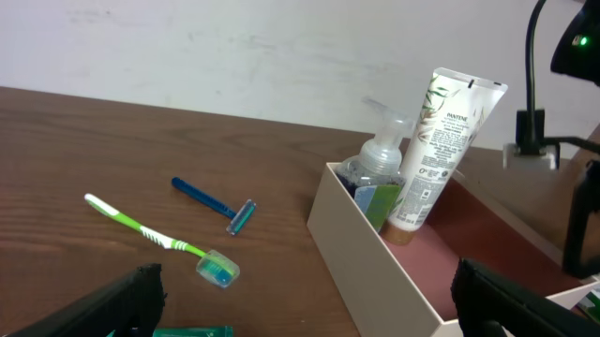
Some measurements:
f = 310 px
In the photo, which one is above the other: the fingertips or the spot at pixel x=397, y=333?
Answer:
The fingertips.
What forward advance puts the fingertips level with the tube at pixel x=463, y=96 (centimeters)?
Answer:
22.8 cm.
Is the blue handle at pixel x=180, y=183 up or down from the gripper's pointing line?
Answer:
Down.
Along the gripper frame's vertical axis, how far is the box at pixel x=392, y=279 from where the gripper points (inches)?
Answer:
Down by 4.1 in.
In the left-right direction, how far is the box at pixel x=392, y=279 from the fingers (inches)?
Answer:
Right by 2.7 in.
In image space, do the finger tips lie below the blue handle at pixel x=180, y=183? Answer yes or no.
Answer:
Yes.
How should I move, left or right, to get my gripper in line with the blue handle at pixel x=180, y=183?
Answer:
Left.
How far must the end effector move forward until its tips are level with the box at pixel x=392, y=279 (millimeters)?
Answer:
100 mm.
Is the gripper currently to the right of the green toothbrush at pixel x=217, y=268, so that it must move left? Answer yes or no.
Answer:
Yes.
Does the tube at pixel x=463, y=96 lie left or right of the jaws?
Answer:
Right.
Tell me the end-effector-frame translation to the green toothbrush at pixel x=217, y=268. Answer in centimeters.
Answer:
Left by 8.0 cm, down by 13.9 cm and forward by 14.6 cm.
